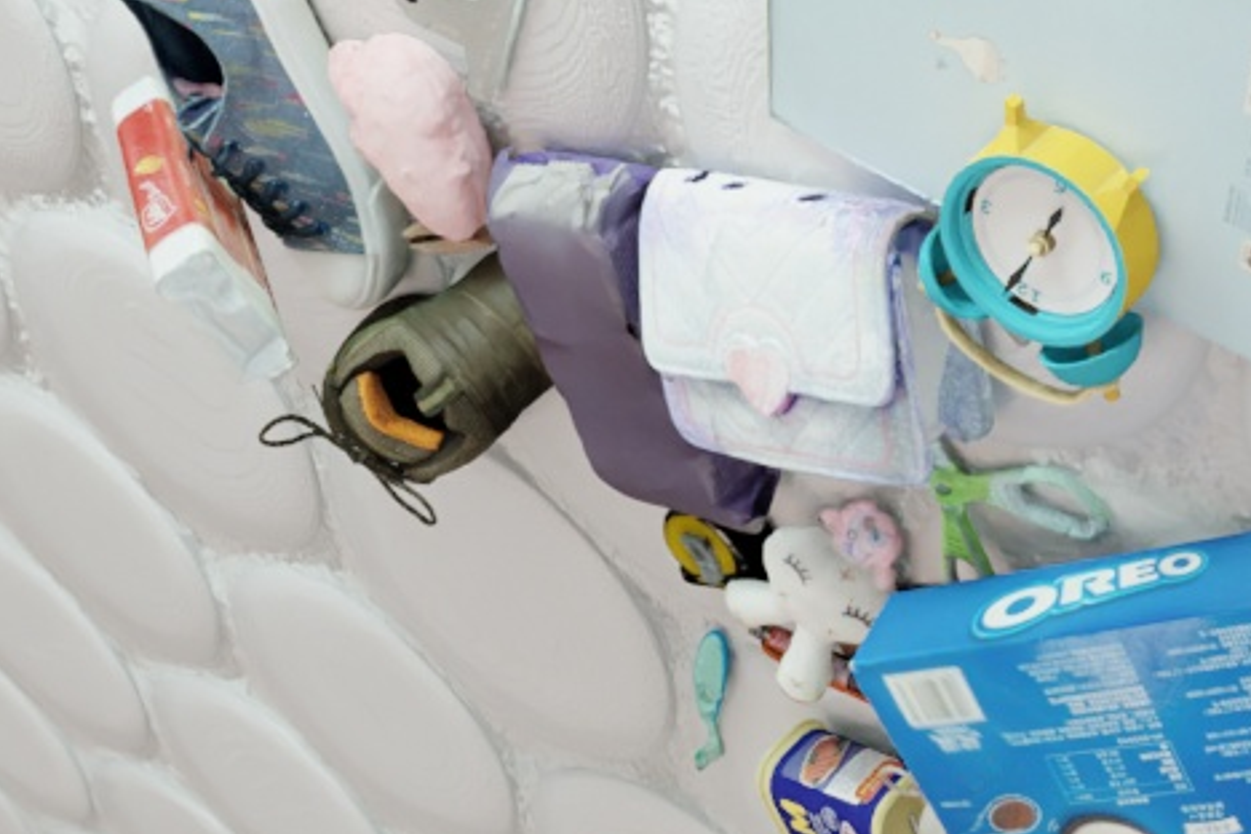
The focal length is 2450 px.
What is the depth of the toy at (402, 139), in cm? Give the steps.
Edges: (370, 35), (472, 241)
Actual size ≈ 11.2 cm
Apparent size = √((472 - 370)² + (241 - 35)²) = 230 px
Depth = focal length × actual size / apparent size = 2450 × 11.2 / 230 = 119.3 cm
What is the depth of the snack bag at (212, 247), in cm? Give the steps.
Edges: (154, 78), (249, 376)
Actual size ≈ 16.1 cm
Apparent size = √((249 - 154)² + (376 - 78)²) = 313 px
Depth = focal length × actual size / apparent size = 2450 × 16.1 / 313 = 126.0 cm
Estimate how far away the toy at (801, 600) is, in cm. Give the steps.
Edges: (823, 508), (822, 700)
Actual size ≈ 9.6 cm
Apparent size = √((823 - 822)² + (700 - 508)²) = 192 px
Depth = focal length × actual size / apparent size = 2450 × 9.6 / 192 = 122.5 cm
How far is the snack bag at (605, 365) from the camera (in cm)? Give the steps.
Edges: (566, 153), (717, 526)
Actual size ≈ 19.5 cm
Apparent size = √((717 - 566)² + (526 - 153)²) = 402 px
Depth = focal length × actual size / apparent size = 2450 × 19.5 / 402 = 118.8 cm
